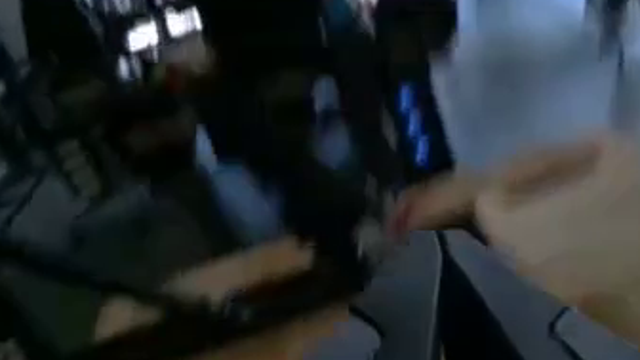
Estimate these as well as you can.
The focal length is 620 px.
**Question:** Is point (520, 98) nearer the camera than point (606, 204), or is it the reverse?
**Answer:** point (606, 204)

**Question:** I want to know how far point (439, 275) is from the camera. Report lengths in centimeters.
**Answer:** 8.5 centimeters

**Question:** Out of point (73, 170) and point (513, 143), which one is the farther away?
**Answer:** point (513, 143)

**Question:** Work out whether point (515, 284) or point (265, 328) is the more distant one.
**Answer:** point (265, 328)

